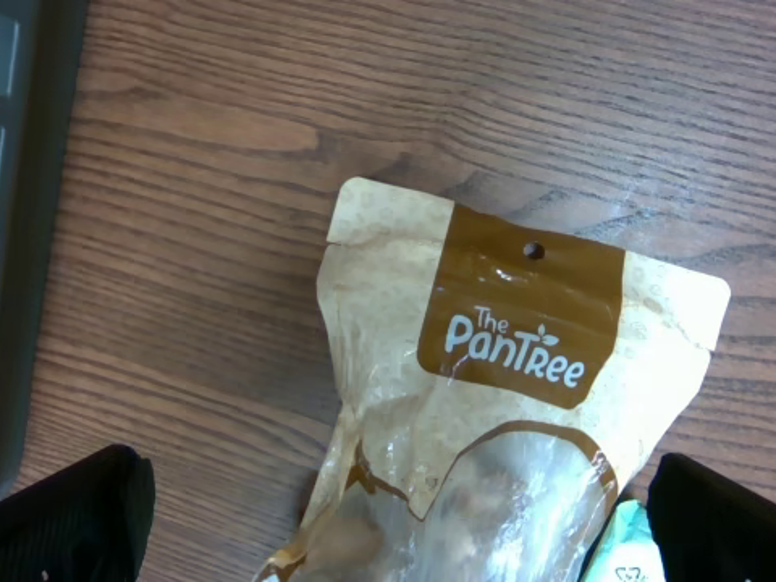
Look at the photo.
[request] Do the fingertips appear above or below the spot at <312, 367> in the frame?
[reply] below
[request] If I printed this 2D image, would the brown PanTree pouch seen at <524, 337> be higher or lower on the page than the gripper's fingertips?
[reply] higher
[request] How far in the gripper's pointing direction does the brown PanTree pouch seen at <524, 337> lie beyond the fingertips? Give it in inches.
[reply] about 3.4in
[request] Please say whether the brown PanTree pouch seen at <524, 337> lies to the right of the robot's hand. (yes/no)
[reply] yes
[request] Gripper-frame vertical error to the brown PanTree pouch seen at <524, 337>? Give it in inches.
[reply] down: 0.9in
